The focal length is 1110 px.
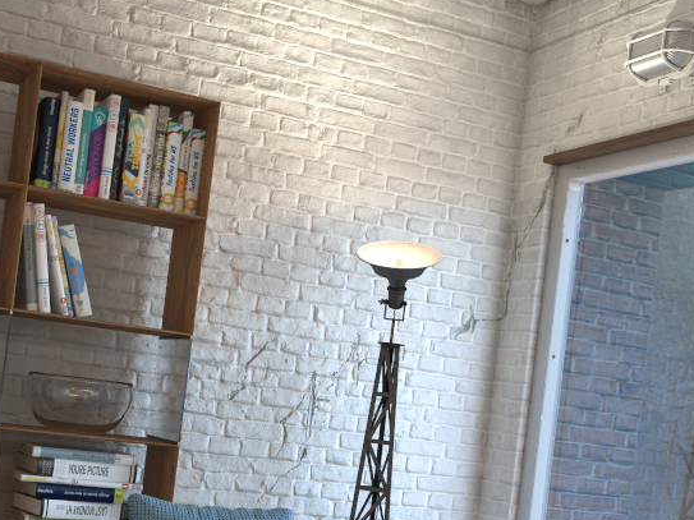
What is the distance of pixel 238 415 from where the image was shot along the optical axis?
14.7 feet

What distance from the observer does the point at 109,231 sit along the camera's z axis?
428 cm

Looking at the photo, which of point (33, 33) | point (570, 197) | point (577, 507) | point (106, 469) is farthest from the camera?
point (570, 197)

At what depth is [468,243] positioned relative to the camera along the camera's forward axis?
5046 mm

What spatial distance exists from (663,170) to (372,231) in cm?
117

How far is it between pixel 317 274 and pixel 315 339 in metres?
0.27

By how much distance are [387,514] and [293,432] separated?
0.56m

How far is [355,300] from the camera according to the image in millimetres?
4767

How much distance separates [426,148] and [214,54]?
1032mm

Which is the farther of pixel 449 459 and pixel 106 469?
pixel 449 459

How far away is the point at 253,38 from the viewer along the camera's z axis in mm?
4627

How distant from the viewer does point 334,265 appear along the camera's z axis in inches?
186

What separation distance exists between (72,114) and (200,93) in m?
0.72

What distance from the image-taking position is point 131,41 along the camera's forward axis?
438 centimetres

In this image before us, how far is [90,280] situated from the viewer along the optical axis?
4.23m

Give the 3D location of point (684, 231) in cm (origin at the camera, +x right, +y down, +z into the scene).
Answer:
(125, -9, 434)

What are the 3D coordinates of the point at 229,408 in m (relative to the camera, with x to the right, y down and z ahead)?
(-0.47, 0.60, 4.46)

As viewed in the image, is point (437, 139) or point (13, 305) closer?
point (13, 305)

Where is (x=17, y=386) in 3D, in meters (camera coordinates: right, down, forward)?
(-1.24, 0.47, 4.07)

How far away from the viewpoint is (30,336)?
4106 mm

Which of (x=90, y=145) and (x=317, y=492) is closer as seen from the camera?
(x=90, y=145)

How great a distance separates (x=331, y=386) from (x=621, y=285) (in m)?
1.23

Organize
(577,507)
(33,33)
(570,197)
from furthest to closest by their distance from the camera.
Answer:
(570,197) → (577,507) → (33,33)
